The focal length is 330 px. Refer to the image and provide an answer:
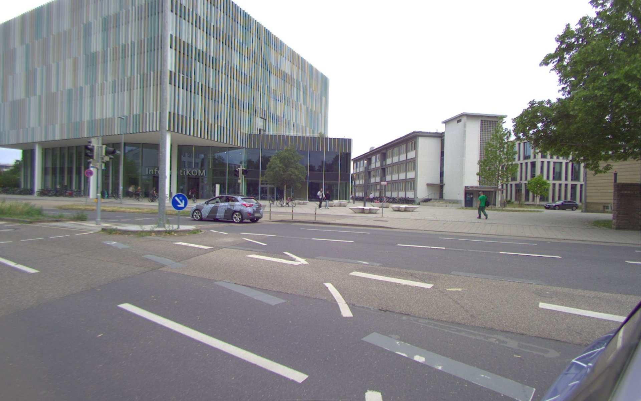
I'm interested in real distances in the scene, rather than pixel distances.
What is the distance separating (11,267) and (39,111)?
5872 cm

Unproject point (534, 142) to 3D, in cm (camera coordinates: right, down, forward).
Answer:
(1479, -353, 2246)

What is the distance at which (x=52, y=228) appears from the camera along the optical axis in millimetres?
12006

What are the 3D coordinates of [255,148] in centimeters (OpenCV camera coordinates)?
(-939, -708, 5117)

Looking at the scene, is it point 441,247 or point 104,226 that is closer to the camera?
point 441,247

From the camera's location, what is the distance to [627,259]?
836 centimetres

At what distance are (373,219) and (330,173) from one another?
32938 millimetres

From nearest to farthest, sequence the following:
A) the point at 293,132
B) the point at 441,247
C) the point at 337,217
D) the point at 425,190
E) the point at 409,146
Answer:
the point at 441,247, the point at 337,217, the point at 425,190, the point at 409,146, the point at 293,132

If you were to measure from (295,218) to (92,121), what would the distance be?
38.4 m

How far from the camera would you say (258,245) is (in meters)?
9.09

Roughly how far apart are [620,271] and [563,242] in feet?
20.6

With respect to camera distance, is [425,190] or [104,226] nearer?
[104,226]

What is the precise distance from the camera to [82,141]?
159 feet

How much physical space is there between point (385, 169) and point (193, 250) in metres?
62.0

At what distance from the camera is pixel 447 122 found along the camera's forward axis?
169 feet

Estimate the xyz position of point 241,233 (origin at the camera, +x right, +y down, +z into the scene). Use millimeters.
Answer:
(-2681, 1280, 11953)

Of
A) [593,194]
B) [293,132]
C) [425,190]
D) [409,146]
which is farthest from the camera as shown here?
[293,132]

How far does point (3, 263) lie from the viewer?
21.3 feet

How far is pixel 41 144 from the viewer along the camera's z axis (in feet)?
175

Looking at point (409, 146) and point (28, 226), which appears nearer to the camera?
point (28, 226)

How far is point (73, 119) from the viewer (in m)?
46.3

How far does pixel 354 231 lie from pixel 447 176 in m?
41.4

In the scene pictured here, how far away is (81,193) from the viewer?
4713 cm
